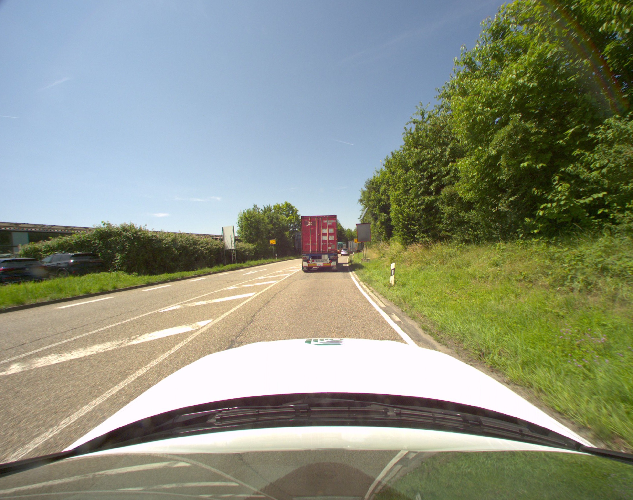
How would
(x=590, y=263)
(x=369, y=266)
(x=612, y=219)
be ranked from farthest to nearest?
1. (x=369, y=266)
2. (x=612, y=219)
3. (x=590, y=263)

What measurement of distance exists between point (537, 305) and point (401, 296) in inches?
112

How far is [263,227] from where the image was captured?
36665 mm

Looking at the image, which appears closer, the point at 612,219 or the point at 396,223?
the point at 612,219

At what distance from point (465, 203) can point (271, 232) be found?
39.5m

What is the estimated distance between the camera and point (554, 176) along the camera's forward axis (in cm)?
589

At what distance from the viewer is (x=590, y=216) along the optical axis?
563 centimetres

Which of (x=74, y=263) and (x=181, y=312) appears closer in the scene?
(x=181, y=312)

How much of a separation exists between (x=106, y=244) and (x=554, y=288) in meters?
20.7

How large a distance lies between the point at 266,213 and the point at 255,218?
919 cm

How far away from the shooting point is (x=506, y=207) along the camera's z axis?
754 centimetres

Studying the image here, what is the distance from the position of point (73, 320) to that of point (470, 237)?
13177 mm

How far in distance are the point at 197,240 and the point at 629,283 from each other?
2291 centimetres

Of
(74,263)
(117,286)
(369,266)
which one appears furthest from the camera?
(369,266)

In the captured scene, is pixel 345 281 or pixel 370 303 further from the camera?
pixel 345 281

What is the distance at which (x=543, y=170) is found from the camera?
685 cm

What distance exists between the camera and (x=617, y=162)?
169 inches

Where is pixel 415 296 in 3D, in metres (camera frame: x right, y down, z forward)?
(2.56, 1.27, 6.44)

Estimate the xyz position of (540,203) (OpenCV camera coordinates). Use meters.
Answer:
(6.45, -1.30, 6.95)

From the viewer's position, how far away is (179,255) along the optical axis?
17571 millimetres

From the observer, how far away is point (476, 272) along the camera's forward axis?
24.3ft

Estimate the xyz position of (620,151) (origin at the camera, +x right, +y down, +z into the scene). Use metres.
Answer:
(5.87, -1.87, 4.64)

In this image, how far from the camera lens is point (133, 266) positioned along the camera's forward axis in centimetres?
1454
